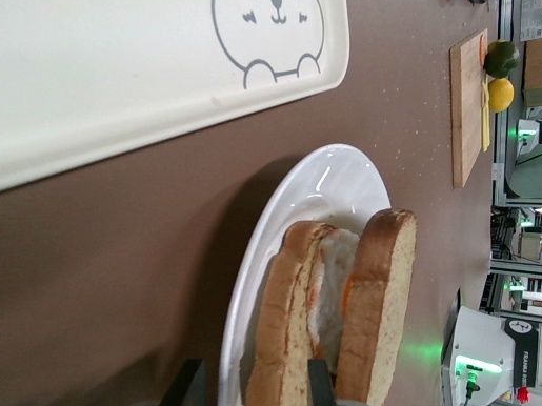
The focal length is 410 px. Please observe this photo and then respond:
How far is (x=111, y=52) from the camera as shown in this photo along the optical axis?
5.74 inches

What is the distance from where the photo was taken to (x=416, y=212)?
50.2cm

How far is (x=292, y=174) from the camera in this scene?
0.596ft

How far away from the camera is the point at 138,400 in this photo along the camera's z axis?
156 millimetres

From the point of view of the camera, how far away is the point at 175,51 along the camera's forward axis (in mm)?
170

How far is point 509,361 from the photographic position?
27.63 inches

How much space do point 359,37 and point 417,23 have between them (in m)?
0.19

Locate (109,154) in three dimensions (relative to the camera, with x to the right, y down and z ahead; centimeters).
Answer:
(-5.6, -1.7, 14.4)

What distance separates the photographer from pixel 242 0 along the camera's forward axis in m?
0.21

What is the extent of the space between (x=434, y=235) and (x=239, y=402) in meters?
0.50

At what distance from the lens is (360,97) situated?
34.0 cm

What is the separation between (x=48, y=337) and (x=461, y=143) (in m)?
0.70

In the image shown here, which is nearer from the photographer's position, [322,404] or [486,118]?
[322,404]

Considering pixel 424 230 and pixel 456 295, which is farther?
pixel 456 295

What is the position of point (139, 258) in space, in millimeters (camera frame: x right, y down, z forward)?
(-50, 21, 156)

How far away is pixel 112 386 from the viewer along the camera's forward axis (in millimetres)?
146

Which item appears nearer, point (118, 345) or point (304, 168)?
point (118, 345)

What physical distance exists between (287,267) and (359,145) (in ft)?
0.54

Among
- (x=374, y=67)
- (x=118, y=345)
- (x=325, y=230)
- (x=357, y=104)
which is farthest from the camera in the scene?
(x=374, y=67)

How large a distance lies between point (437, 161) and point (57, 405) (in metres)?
0.58

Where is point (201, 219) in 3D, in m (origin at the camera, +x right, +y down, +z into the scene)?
(-0.031, 0.008, 0.184)

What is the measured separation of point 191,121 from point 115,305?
8.2cm

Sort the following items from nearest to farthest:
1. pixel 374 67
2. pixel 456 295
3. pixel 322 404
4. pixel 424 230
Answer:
pixel 322 404
pixel 374 67
pixel 424 230
pixel 456 295
